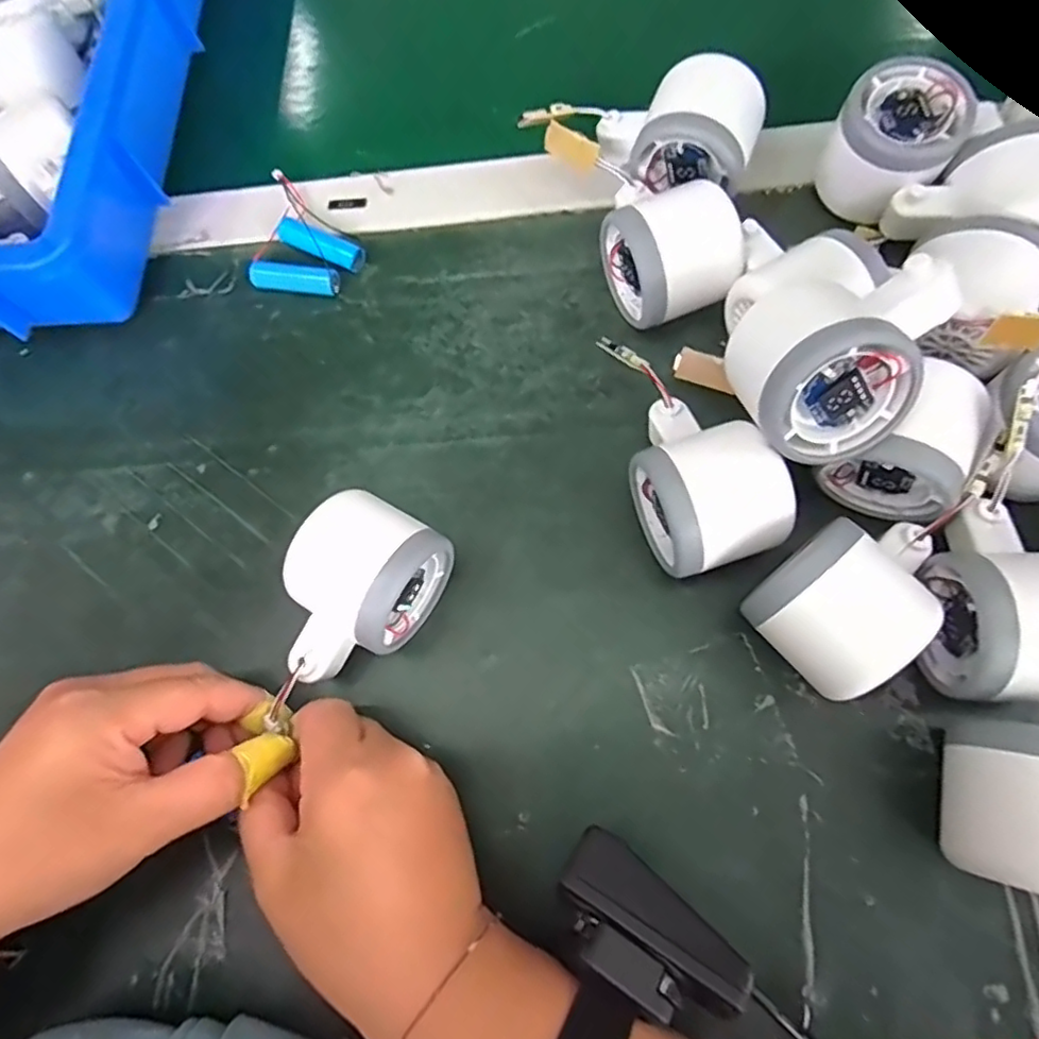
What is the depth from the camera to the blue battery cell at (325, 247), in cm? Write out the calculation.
Edges: (277, 224), (364, 262)
Real size parallel to the image plane ≈ 5.5 cm
Size in pixels = √((364 - 277)² + (262 - 224)²) = 95 px
Focal length ≈ 640 px
Depth = focal length · real size / size in pixels = 640 · 5.5 / 95 = 37.1 cm
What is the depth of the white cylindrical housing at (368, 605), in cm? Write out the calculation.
Edges: (336, 493), (335, 677)
Real size parallel to the image plane ≈ 8.0 cm
Size in pixels = √((336 - 335)² + (677 - 493)²) = 184 px
Depth = focal length · real size / size in pixels = 640 · 8.0 / 184 = 27.8 cm
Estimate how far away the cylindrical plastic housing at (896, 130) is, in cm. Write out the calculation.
Edges: (947, 64), (829, 212)
Real size parallel to the image plane ≈ 9.7 cm
Size in pixels = √((947 - 829)² + (212 - 64)²) = 189 px
Depth = focal length · real size / size in pixels = 640 · 9.7 / 189 = 32.8 cm
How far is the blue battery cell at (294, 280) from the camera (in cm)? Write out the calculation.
Edges: (248, 273), (340, 284)
Real size parallel to the image plane ≈ 5.3 cm
Size in pixels = √((340 - 248)² + (284 - 273)²) = 93 px
Depth = focal length · real size / size in pixels = 640 · 5.3 / 93 = 36.5 cm
